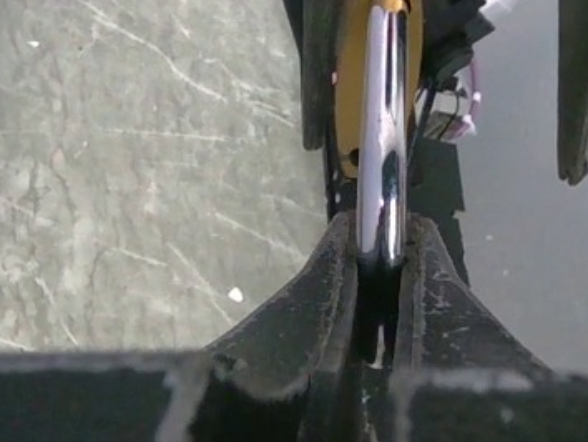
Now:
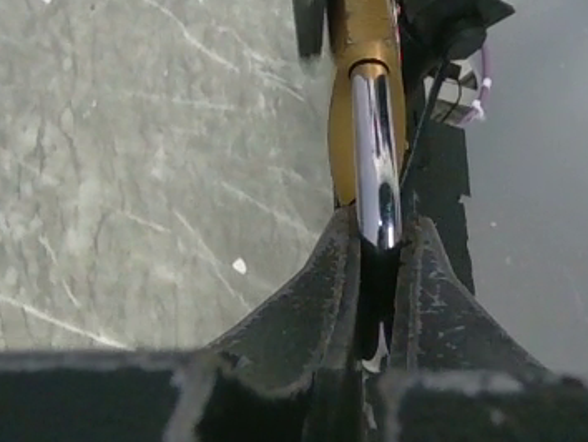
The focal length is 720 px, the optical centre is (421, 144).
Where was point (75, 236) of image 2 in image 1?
[71, 276]
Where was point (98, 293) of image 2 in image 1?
[96, 330]
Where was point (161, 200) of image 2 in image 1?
[155, 234]
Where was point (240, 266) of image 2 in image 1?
[236, 295]
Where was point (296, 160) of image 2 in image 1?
[288, 186]
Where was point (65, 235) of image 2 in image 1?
[61, 275]
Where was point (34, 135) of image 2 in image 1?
[27, 178]
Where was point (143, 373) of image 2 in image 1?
on the gripper
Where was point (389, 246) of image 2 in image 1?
on the gripper
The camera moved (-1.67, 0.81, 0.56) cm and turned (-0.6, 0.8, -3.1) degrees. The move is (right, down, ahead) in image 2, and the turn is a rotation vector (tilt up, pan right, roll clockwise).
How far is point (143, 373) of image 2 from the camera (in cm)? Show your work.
Match in image 1: it moves with the camera, so can't triangulate
Depth by eye ~ 3.4 cm
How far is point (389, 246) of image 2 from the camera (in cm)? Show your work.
Match in image 1: it moves with the camera, so can't triangulate
Depth by eye ~ 11.9 cm
